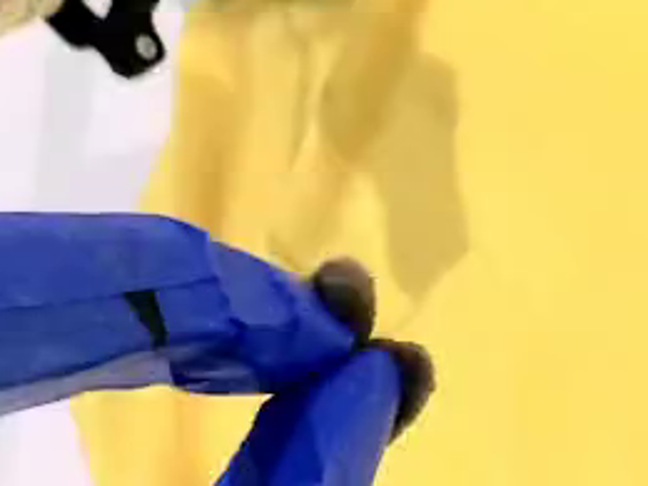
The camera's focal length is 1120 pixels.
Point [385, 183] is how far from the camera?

Approximately 340 millimeters

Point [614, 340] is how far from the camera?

Approximately 272 millimeters

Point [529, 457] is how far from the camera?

Approximately 294 millimeters

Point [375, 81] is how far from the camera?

Approximately 341 millimeters

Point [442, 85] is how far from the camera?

Approximately 322 millimeters

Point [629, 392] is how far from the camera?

Approximately 268 millimeters

